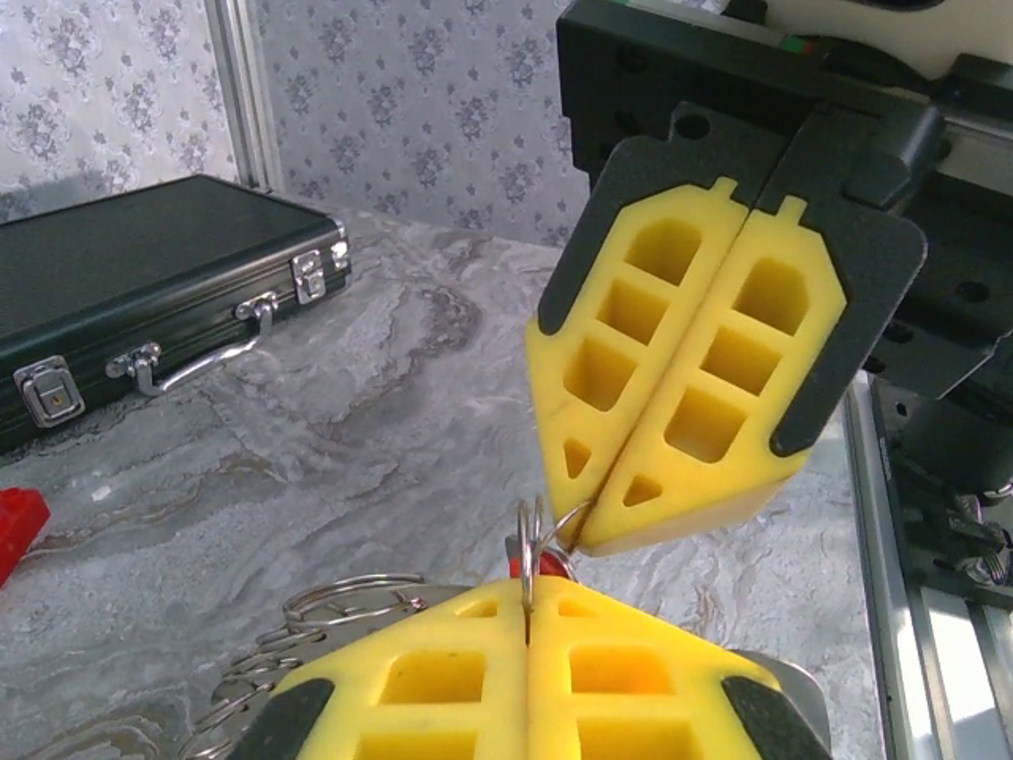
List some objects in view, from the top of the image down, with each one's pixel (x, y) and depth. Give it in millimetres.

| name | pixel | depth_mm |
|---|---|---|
| black briefcase | [147, 290] | 404 |
| red plastic object | [24, 513] | 314 |

